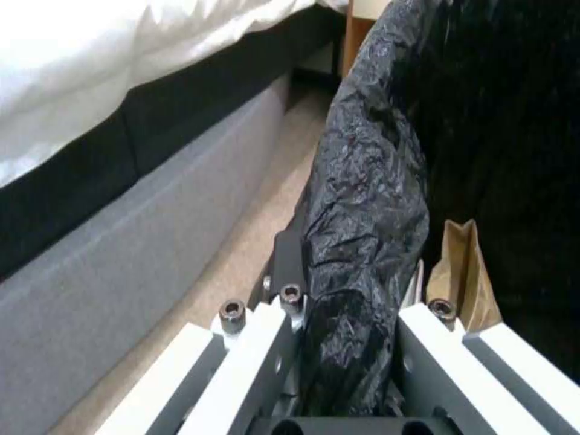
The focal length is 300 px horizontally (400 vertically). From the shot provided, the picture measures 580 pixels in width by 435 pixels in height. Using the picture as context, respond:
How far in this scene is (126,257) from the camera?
16.84 inches

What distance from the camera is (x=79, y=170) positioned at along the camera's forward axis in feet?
1.168

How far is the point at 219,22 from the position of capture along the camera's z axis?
1.429ft

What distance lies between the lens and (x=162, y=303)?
511 mm

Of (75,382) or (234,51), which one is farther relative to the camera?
(234,51)

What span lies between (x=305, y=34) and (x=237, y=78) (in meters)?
0.304

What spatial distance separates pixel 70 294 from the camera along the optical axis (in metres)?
0.370

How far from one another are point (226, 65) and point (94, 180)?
0.903ft

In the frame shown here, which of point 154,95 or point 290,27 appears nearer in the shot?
point 154,95

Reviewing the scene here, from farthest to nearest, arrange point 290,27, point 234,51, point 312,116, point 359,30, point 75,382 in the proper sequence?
point 312,116
point 359,30
point 290,27
point 234,51
point 75,382

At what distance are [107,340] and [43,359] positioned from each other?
0.080 metres

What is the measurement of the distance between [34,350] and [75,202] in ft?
0.467

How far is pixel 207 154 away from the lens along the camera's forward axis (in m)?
0.544

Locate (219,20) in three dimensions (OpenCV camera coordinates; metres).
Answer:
(-0.106, -0.220, 0.432)

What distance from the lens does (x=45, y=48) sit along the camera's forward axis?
0.803ft

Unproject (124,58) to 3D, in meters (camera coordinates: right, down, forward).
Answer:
(-0.183, -0.132, 0.320)

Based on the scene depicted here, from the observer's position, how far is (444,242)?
0.234 meters

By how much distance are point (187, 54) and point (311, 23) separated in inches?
19.83

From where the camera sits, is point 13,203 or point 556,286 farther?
point 13,203

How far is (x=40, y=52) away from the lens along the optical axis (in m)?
0.243

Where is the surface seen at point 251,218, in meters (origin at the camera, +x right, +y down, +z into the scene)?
(-0.098, -0.003, 0.713)

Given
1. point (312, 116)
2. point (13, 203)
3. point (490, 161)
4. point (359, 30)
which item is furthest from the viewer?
point (312, 116)

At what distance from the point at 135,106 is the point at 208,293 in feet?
0.922
